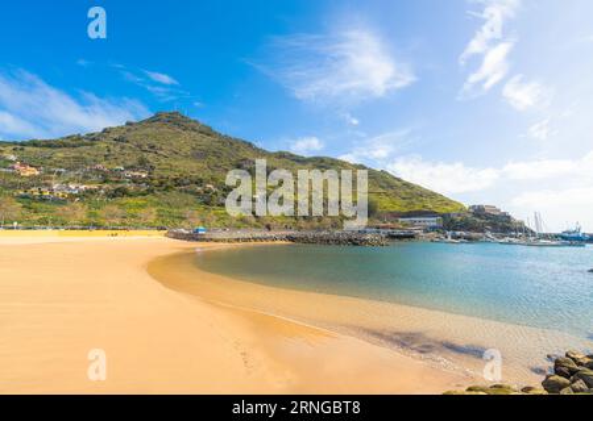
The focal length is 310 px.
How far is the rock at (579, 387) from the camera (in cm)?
626.8
